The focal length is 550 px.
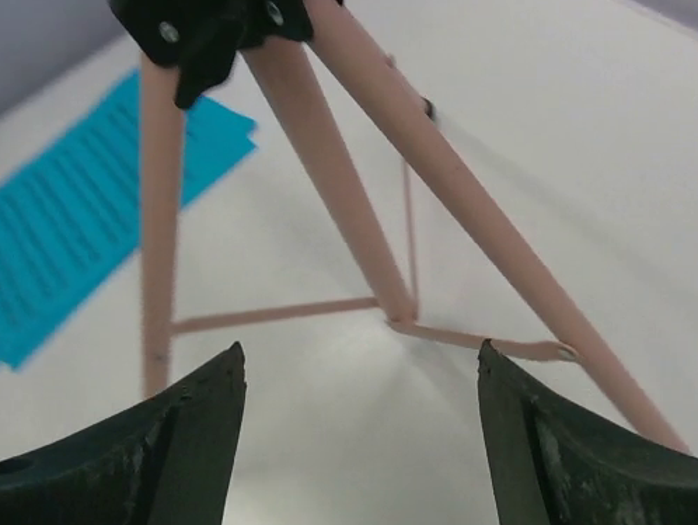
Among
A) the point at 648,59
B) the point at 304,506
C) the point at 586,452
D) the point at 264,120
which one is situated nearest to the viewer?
the point at 586,452

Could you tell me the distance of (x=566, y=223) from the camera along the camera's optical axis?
1.239 ft

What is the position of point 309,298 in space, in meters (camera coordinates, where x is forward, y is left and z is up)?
(0.410, 0.029, -0.027)

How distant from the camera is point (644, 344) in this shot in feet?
1.050

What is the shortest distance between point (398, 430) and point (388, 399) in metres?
0.021

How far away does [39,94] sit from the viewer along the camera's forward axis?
0.668 metres

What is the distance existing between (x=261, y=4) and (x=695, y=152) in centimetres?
35.4

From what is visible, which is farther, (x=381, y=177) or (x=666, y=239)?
(x=381, y=177)

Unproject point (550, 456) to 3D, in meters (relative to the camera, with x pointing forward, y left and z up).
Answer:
(0.083, -0.032, -0.031)

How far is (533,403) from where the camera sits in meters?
0.100

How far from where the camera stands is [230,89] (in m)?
0.565

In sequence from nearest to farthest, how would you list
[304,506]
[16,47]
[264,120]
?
[304,506] → [264,120] → [16,47]

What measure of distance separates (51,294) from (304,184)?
0.791 ft

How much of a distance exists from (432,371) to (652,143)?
23.3 cm

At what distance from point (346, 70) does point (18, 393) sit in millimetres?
423

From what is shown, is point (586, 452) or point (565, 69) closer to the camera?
point (586, 452)

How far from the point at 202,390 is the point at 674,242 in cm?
33.9

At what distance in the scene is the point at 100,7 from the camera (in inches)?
27.63

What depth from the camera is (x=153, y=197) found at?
0.196m

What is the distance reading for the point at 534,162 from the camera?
412 millimetres

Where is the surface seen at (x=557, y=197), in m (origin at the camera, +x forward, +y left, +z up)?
(0.391, -0.151, 0.047)

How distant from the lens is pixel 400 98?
0.506ft

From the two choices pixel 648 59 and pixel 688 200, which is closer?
pixel 688 200
